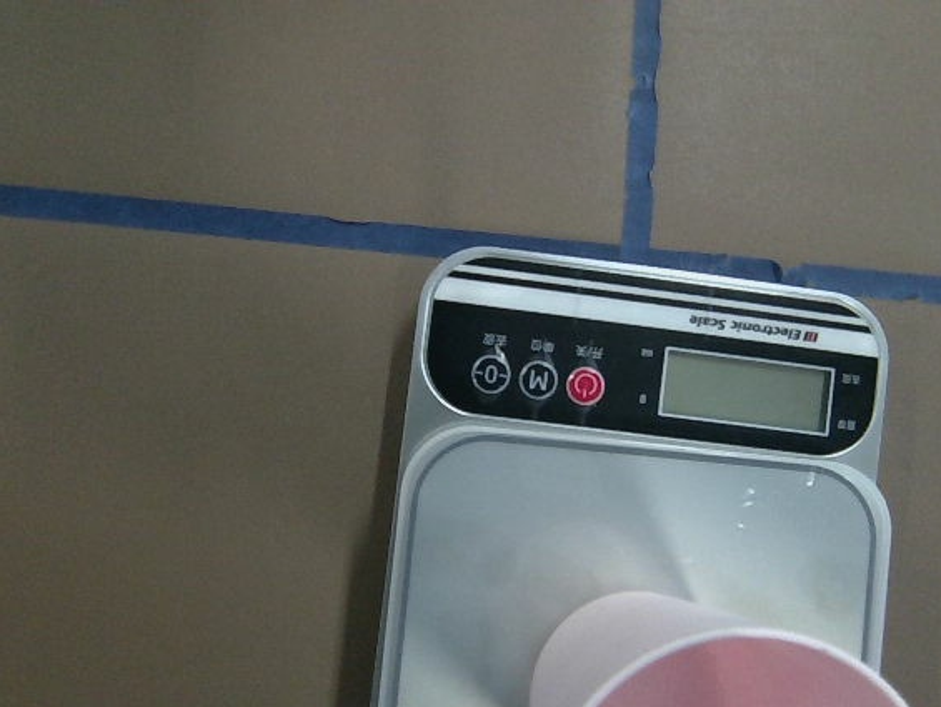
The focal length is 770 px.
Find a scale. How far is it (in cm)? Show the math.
Pixel: (623, 426)
Endpoints: (395, 519), (886, 578)
Size in pixels = √((886 − 395)² + (578 − 519)²) = 495 px
True size ≈ 14.4 cm
Depth = focal length × true size / size in pixels = 770 × 14.4 / 495 = 22.4 cm
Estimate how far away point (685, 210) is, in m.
0.261
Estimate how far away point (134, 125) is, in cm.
24.8
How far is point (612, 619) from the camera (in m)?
0.198
